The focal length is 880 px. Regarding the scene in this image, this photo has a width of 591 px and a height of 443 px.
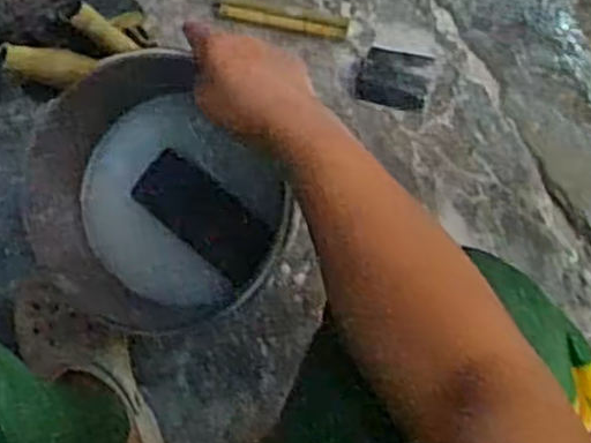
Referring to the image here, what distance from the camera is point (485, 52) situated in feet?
2.980

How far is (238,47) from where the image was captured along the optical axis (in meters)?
0.668

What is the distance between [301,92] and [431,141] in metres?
0.297

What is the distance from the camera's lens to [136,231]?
85.5 centimetres

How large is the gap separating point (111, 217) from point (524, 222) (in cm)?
41.2

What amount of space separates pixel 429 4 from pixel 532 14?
4.03 inches

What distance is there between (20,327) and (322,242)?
47.3cm

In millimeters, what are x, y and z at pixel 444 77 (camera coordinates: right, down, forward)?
(150, -145, 902)

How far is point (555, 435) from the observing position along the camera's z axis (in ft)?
1.545

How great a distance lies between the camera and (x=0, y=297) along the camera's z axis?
0.927 meters

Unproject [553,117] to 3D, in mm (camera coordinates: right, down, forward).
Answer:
(256, -104, 894)

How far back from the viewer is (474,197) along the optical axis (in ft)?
2.960

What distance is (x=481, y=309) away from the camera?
52.1cm

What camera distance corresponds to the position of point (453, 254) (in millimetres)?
547

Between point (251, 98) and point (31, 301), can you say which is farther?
point (31, 301)

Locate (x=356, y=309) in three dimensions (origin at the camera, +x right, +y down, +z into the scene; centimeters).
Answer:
(3.8, 5.6, 56.0)

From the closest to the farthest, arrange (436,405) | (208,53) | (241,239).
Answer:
(436,405) < (208,53) < (241,239)

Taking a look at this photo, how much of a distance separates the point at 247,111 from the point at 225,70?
0.132ft

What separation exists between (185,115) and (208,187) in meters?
0.072

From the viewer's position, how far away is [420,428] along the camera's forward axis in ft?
1.729

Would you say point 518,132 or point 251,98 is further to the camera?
point 518,132

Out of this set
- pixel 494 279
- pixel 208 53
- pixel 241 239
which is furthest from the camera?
pixel 241 239
